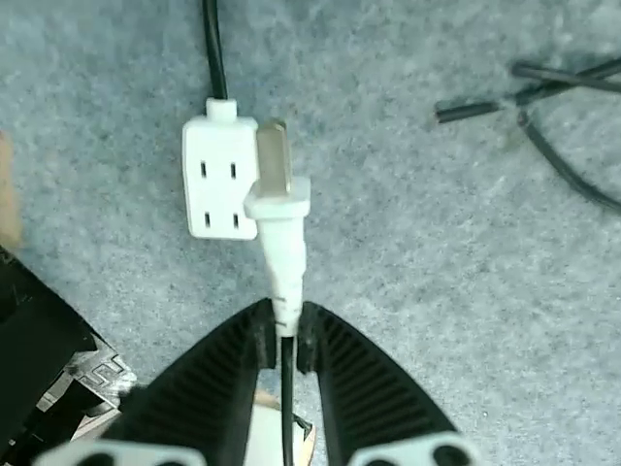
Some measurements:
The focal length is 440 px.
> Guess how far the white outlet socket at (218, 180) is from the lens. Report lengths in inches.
I'd say 6.9 inches.
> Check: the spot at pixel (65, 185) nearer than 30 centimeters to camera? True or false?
true
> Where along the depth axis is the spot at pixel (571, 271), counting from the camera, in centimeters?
21.2 centimeters.
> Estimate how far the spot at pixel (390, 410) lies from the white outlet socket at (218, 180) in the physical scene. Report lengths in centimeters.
About 11.6 centimeters.
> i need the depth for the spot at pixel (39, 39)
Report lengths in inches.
The camera is 6.6 inches from the spot at pixel (39, 39).
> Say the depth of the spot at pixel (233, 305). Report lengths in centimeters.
Depth: 22.6 centimeters.
